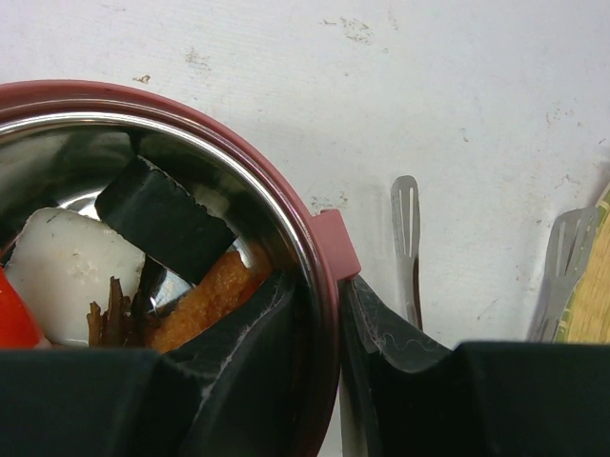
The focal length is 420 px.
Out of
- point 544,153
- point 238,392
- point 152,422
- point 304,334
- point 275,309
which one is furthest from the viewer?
point 544,153

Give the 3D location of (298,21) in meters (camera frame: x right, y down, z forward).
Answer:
(-0.004, -0.155, 0.308)

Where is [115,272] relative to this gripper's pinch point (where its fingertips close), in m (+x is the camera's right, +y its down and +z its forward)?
(-0.071, -0.002, 0.000)

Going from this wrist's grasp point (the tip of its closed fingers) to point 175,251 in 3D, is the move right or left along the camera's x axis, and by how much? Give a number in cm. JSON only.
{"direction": "left", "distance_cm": 4.6}

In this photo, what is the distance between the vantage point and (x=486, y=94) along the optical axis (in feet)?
1.060

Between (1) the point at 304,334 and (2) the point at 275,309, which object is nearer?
(2) the point at 275,309

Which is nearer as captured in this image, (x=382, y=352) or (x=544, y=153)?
(x=382, y=352)

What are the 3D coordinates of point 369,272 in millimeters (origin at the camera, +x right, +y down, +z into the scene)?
(45, 31, 289)

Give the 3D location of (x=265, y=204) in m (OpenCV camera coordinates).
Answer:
(-0.012, -0.008, 0.132)

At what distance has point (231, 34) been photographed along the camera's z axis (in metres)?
0.298

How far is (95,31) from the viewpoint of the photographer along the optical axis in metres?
0.284

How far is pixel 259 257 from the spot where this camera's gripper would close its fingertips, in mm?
22

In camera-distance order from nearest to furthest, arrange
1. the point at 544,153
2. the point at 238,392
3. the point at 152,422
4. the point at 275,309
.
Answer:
the point at 152,422
the point at 238,392
the point at 275,309
the point at 544,153

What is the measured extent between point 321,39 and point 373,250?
162 mm

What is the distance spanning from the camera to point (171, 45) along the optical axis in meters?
0.291

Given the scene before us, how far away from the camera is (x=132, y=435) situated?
3.5 cm

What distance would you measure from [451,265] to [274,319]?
0.230 meters

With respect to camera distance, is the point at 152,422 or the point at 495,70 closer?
the point at 152,422

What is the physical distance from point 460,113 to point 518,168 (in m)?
0.064

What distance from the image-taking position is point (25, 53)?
0.276 meters

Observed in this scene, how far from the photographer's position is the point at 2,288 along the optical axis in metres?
0.131

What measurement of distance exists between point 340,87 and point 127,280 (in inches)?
8.59

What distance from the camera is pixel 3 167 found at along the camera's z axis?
135mm

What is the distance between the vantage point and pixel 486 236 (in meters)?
0.306

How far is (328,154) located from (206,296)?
171 millimetres

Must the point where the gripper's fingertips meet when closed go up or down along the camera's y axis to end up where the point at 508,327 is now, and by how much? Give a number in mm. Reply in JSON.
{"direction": "down", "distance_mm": 56}

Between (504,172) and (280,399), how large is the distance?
0.275m
